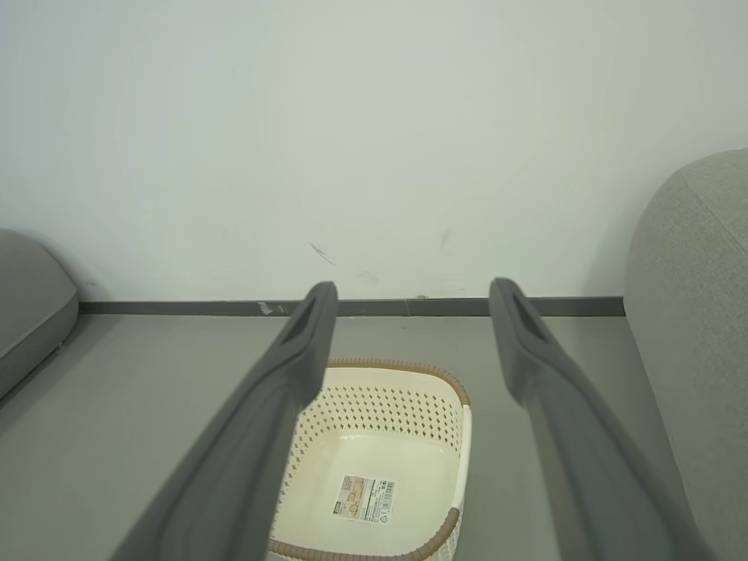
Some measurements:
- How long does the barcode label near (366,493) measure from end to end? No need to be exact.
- 80 millimeters.
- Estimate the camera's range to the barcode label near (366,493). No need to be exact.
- 532 millimeters.
